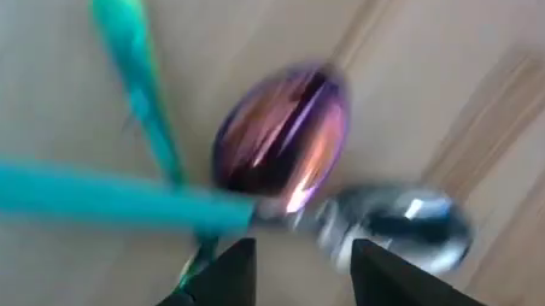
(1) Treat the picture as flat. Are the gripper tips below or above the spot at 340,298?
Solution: above
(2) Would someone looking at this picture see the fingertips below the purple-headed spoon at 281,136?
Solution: yes
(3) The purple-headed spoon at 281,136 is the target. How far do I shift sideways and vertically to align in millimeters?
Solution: 6 millimeters to the left, 24 millimeters up
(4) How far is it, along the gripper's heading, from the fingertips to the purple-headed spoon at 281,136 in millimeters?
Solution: 42 millimeters
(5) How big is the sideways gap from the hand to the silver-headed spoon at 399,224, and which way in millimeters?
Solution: 41 millimeters to the right
